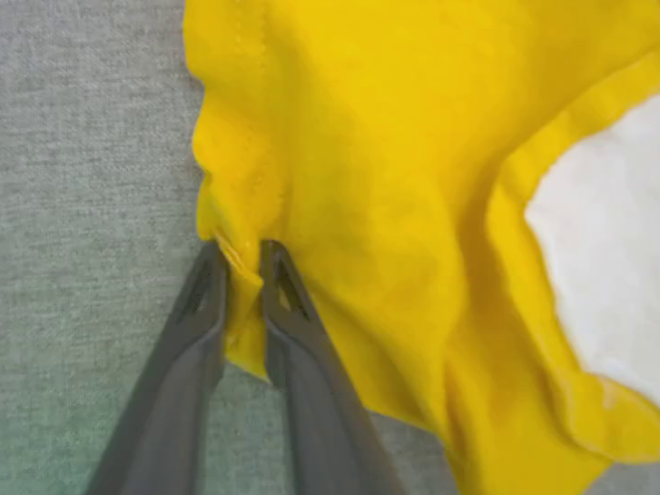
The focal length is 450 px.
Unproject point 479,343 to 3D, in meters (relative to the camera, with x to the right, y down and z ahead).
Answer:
(0.030, 0.020, 0.102)

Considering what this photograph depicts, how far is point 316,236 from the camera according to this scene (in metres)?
0.094

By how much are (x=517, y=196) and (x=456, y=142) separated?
0.056ft

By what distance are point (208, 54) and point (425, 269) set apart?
0.211ft

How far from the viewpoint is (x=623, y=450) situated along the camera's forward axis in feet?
0.343

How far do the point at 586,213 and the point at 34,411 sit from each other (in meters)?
0.120

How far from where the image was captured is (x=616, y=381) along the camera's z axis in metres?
0.102

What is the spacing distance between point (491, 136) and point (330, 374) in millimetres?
68

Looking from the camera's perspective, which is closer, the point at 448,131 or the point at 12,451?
the point at 12,451

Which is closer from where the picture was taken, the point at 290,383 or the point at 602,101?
the point at 290,383

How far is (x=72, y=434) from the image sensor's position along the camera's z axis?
0.083 meters

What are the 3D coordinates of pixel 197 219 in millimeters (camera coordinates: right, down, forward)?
(-28, -6, 92)

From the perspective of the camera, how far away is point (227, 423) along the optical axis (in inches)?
3.60

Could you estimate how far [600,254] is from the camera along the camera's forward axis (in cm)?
10.3

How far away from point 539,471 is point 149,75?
0.385 feet

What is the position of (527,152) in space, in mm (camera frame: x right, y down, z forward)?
(40, -20, 103)

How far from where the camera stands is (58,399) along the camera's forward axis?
83 mm

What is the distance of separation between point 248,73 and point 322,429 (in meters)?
0.072

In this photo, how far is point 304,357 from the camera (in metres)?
0.073

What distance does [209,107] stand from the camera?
0.309 ft
